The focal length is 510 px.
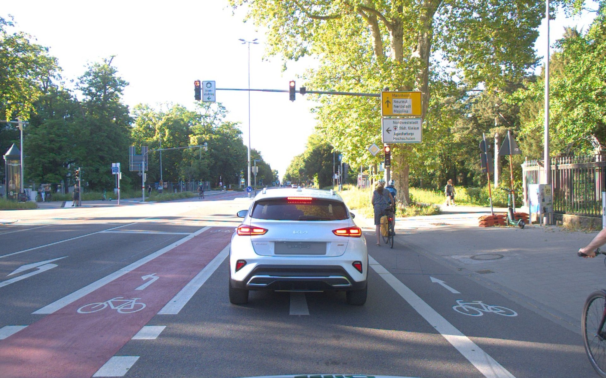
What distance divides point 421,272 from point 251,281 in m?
4.37

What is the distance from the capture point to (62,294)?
23.6 ft

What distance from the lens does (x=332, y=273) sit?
19.8ft

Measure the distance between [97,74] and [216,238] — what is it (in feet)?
176

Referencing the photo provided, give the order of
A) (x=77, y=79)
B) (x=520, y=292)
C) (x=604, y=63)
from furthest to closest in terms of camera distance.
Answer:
(x=77, y=79) → (x=604, y=63) → (x=520, y=292)

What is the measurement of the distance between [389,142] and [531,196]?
713cm

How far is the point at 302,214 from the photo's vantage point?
20.4 feet

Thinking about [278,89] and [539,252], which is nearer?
[539,252]

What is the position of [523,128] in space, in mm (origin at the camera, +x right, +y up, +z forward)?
(7991, 2048, 18894)

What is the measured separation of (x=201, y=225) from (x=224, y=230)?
6.94 ft

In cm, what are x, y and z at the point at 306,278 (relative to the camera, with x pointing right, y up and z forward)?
(-2, -104, 602)

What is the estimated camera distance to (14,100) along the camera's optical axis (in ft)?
69.7

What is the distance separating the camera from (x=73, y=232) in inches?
653

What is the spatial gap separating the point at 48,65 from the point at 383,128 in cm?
1425

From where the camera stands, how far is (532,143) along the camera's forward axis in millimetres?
49107

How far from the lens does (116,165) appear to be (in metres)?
60.3

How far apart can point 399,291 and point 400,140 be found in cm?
1536

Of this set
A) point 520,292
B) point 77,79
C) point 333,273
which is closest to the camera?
point 333,273

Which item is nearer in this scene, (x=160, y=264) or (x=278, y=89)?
(x=160, y=264)

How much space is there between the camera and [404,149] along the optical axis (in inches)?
1017

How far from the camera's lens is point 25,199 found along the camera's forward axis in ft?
147

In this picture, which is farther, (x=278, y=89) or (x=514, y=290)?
(x=278, y=89)

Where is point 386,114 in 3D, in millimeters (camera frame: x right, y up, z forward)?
(3415, 2982, 22260)
